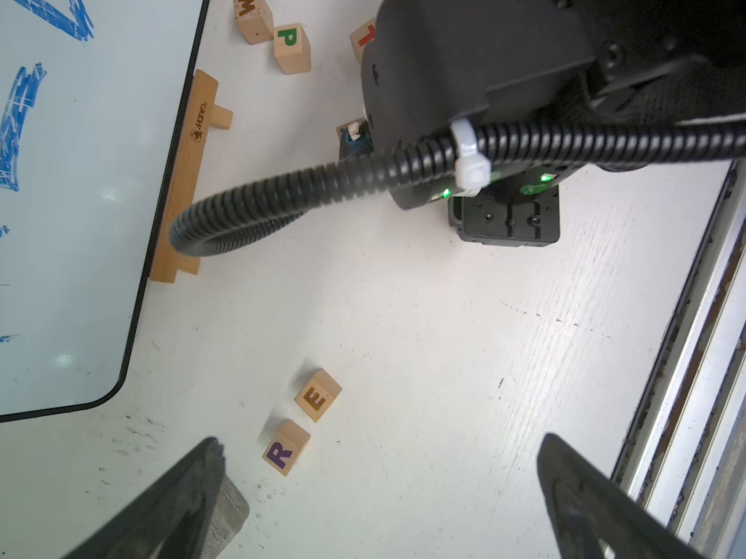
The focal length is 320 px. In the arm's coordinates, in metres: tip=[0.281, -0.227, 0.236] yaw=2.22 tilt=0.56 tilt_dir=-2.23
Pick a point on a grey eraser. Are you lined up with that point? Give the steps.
Grey eraser: at (228, 512)
Going straight down, the gripper lands at: (419, 342)
Error right in the image ≈ -0.185 m
Error up in the image ≈ -0.153 m
Image right, in the arm's axes = (cos(yaw), sin(yaw)) = (cos(2.22), sin(2.22)) = (-0.605, 0.797)
Image up, in the arm's axes = (-sin(yaw), cos(yaw)) = (-0.797, -0.605)
Move = error right × image right + error up × image up = -0.185 × (-0.605, 0.797) + (-0.153) × (-0.797, -0.605) = (0.234, -0.055) m
Goal = tip + move = (0.281, -0.227) + (0.234, -0.055) = (0.515, -0.282) m
Length of the move = √(0.234² + (-0.055)²) = 0.240 m
Lined up (within 0.02 m)? 0.240 ≥ 0.02, so no
